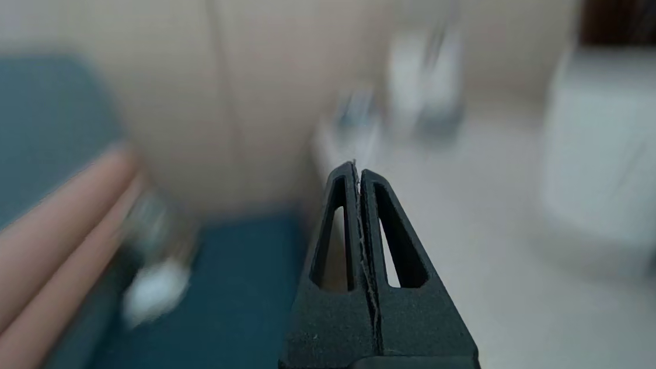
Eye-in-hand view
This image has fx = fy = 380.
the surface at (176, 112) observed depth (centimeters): 139
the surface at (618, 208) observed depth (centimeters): 46
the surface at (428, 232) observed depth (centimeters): 65
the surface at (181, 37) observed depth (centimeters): 130
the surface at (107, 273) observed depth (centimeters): 107
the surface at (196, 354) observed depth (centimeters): 87
